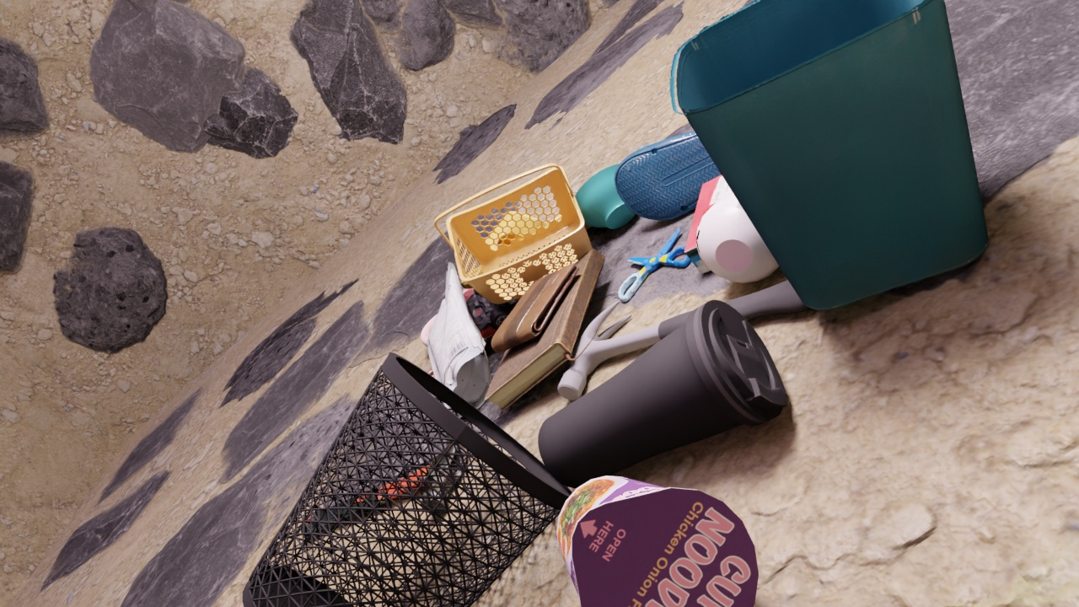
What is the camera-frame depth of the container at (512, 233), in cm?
105.6
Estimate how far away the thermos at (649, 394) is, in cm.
67.2
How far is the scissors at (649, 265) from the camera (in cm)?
97.3
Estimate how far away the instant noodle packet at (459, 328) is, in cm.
113.0
